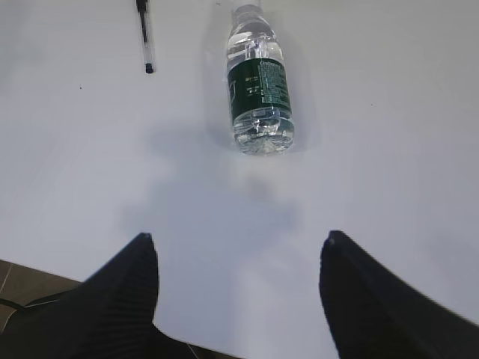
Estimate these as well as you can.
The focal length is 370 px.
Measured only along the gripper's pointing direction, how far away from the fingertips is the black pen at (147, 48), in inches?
13.7 in.
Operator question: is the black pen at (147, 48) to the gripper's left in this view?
Yes.
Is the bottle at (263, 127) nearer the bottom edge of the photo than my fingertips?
No.
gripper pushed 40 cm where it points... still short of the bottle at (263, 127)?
No.
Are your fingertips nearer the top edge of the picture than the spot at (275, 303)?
Yes.
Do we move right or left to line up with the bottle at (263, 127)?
Right.
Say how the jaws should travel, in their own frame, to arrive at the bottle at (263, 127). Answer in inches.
1.1 in right, 1.4 in down and 8.7 in forward.
